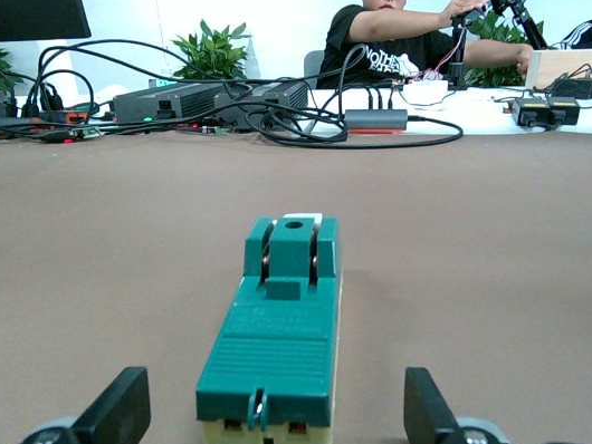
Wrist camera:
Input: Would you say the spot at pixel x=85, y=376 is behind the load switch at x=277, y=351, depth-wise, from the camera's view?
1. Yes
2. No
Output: 1
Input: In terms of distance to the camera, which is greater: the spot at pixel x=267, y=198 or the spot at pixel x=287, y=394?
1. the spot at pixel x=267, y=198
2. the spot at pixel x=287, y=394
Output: 1
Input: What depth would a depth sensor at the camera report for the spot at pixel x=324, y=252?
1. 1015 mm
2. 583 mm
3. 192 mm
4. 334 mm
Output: 3
